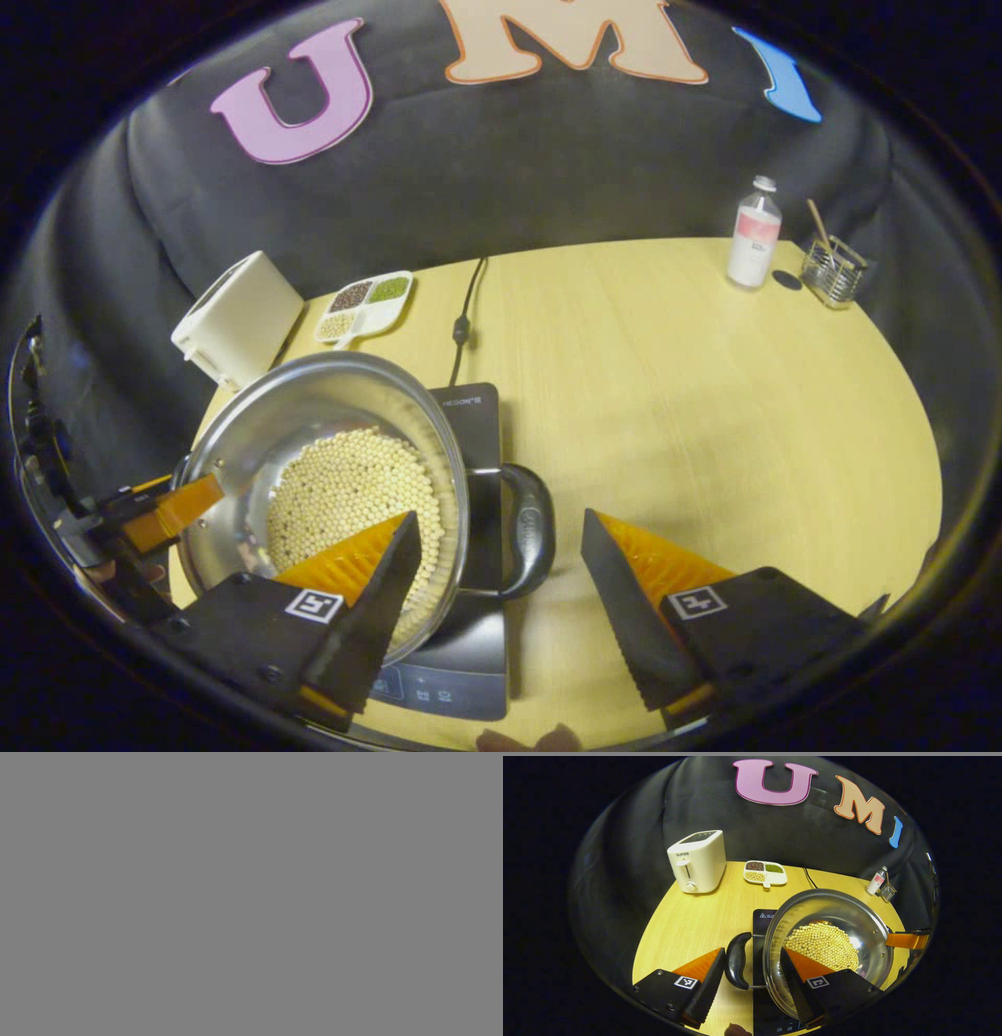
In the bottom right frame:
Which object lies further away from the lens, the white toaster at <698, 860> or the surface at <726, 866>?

surface at <726, 866>

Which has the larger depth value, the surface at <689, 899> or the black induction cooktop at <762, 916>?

surface at <689, 899>

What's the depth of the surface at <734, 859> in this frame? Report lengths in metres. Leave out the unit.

0.493

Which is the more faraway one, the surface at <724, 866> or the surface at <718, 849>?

surface at <724, 866>

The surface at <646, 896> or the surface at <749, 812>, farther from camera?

surface at <646, 896>

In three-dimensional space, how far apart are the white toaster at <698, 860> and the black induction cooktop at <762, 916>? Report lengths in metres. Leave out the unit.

0.194

